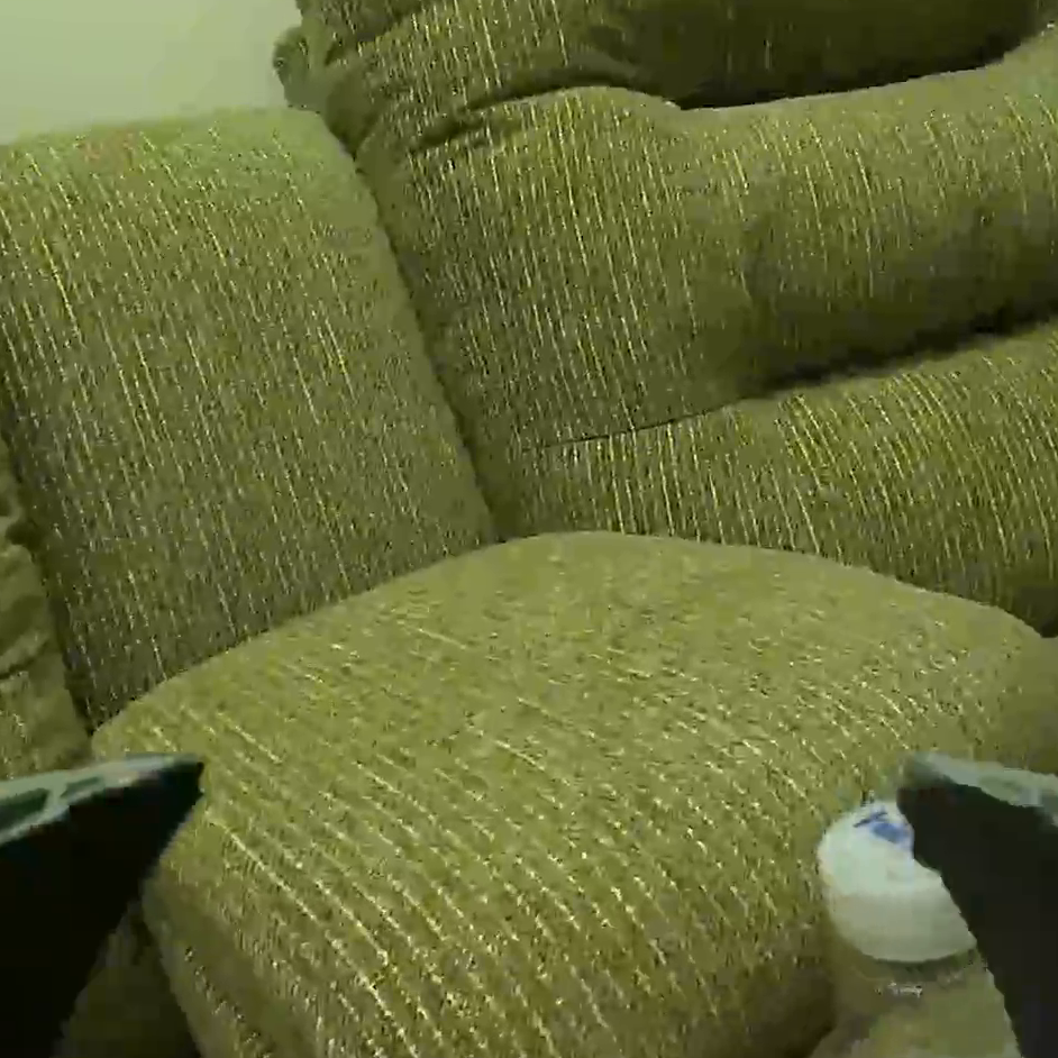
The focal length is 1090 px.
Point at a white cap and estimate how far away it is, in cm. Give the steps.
Position in the image: (888, 903)
Edge pixels: (842, 818), (918, 960)
Span in pixels = sqrt((918 - 842)**2 + (960 - 818)**2) = 161 px
Actual span ~ 3.1 cm
Depth = focal length * actual span / span in pixels = 1090 * 3.1 / 161 = 21.0 cm
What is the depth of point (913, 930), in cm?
20.1
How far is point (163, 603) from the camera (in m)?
0.615
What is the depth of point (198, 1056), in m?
0.507
